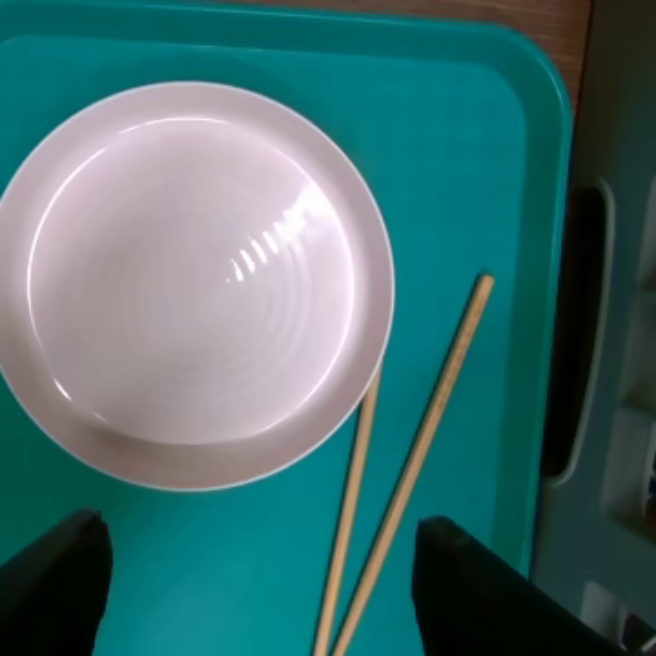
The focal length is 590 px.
### Would the gripper have to move left or right to meet the white plate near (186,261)?
Left

### What's the vertical misalignment between the gripper heading and the teal plastic tray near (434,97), seen in the wrist cam? Give it in inches.
1.8 in up

### Project the fingertip-to-white plate vector onto the approach axis: how long is it? Give it in inches.
7.7 in

